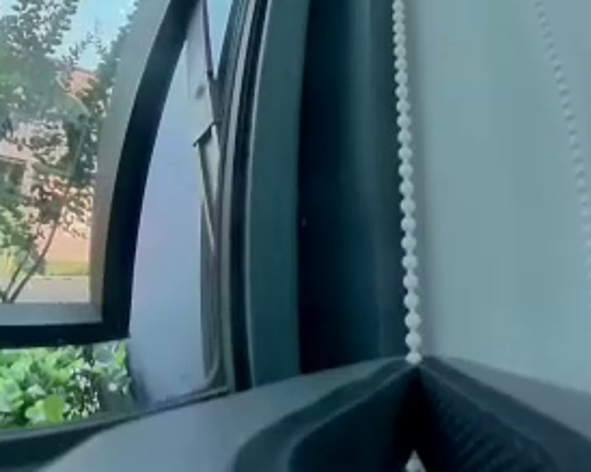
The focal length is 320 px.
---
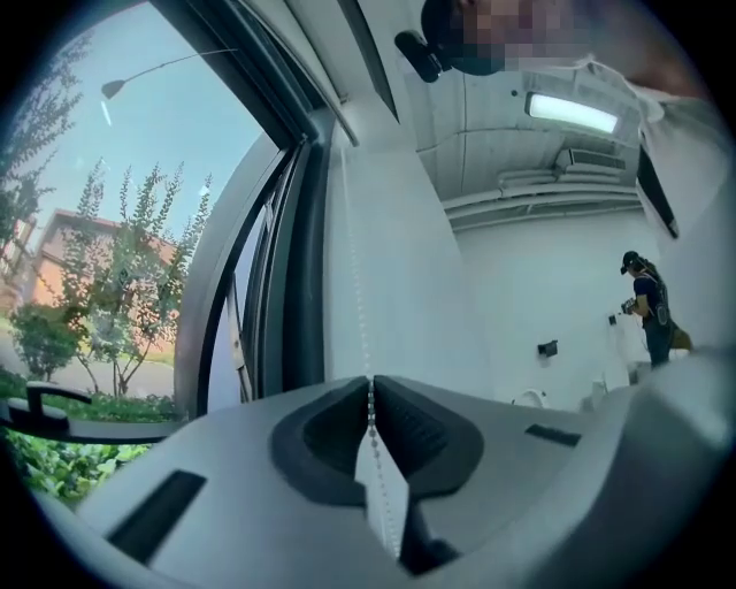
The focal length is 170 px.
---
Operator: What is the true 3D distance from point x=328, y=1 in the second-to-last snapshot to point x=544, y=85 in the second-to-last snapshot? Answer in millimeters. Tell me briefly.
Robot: They're about 153 mm apart.
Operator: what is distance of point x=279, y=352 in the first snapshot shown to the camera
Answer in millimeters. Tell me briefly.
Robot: It's roughly 160 mm from the lens.
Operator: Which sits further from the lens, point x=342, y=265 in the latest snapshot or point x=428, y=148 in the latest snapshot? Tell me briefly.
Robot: Point x=428, y=148 in the latest snapshot is the farther one.
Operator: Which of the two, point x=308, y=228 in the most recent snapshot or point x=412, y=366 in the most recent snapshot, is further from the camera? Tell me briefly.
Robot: That's point x=308, y=228 in the most recent snapshot.
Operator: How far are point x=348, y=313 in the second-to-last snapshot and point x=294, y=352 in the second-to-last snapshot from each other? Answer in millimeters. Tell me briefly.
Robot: My estimate is 34 mm.
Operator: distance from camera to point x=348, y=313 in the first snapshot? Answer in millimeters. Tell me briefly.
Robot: That's 168 mm.
